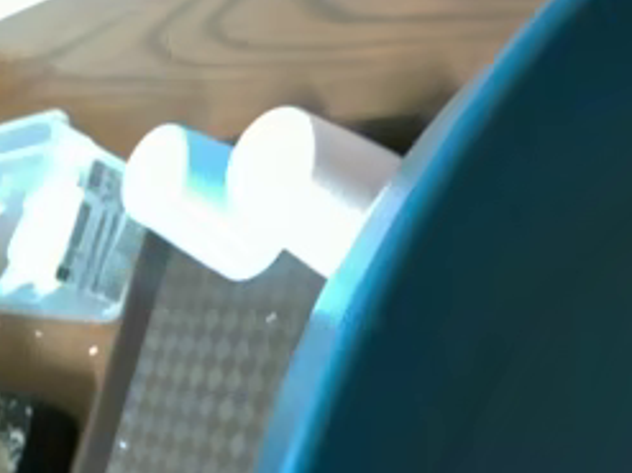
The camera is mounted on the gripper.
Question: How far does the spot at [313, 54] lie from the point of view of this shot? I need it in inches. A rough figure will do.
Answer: 22 inches

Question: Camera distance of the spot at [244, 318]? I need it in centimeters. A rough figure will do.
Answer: 49 centimeters

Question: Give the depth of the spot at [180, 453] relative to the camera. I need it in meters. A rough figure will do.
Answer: 0.49 meters

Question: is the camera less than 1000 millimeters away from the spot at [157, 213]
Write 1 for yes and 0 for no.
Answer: 1

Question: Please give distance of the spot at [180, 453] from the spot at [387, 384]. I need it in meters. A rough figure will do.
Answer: 0.41 meters

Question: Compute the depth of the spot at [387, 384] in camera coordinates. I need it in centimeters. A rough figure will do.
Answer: 10 centimeters

